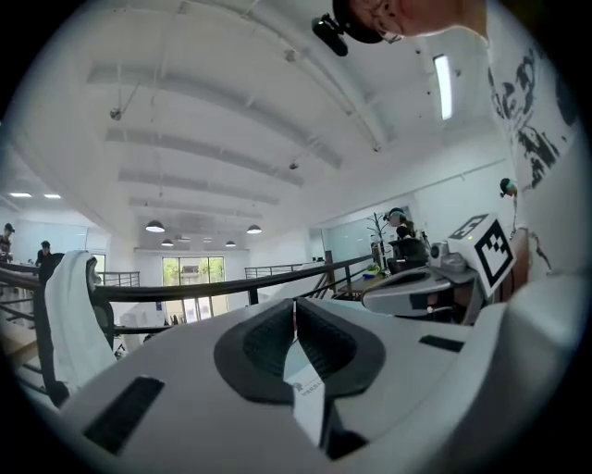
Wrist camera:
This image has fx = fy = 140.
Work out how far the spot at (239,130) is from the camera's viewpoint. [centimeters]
241.9 centimeters
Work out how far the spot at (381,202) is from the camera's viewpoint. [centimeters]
322.8 centimeters
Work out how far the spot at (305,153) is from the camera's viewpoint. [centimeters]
341.0 centimeters
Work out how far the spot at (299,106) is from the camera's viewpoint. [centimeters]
204.7 centimeters
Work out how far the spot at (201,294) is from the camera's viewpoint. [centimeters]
64.9 centimeters
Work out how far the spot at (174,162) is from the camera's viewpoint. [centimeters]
266.7 centimeters
